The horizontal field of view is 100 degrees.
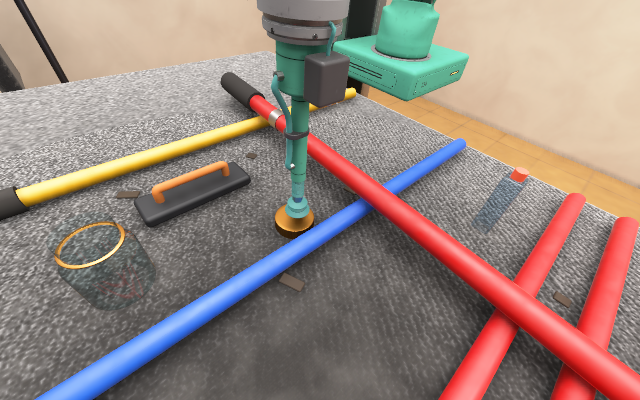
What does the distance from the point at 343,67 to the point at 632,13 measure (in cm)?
234.4

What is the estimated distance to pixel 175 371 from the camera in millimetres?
250

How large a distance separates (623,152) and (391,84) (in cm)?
206.6

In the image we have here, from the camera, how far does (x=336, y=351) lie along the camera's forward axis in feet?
0.894

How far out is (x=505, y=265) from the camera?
36.5 centimetres

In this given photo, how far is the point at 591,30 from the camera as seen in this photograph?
1.638 metres

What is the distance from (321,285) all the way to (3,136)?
2.094 feet

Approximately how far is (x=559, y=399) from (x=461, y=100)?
257.2 centimetres

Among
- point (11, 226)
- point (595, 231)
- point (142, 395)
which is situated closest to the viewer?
point (142, 395)

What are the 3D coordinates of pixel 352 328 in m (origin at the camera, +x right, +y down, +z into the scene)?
(0.035, 0.138, 0.290)

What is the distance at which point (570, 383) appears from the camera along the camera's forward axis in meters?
0.247

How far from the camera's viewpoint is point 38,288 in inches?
11.66

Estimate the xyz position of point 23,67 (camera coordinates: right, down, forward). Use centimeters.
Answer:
(-173.7, -77.6, 158.0)

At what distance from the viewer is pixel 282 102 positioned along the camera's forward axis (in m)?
0.242

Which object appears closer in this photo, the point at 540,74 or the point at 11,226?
the point at 11,226

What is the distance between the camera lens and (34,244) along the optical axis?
0.335 metres

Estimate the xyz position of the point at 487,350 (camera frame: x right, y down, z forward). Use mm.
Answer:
(161, 145, 260)

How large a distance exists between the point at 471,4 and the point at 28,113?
8.549 ft

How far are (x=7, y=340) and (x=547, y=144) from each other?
108.08 inches

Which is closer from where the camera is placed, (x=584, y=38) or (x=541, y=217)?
(x=541, y=217)

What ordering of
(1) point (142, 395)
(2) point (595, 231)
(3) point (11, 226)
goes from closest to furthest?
(1) point (142, 395), (3) point (11, 226), (2) point (595, 231)

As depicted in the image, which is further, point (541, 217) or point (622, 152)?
point (622, 152)

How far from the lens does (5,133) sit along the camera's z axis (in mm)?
497
